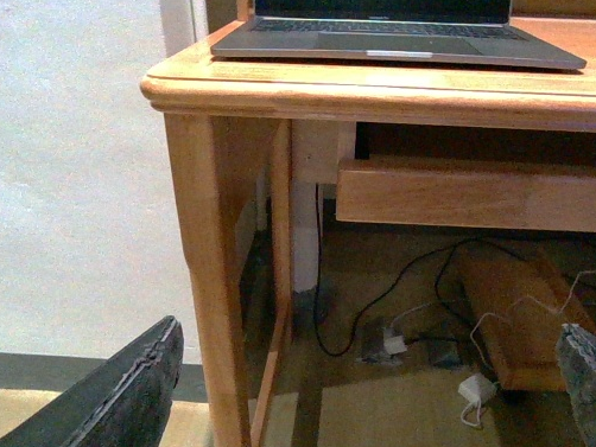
farther object (the desk leg near column 215, row 305 | the surface at column 480, row 349):
surface at column 480, row 349
depth to the surface at column 512, row 385 (cm):
95
the surface at column 89, row 14 camera distance (cm):
61
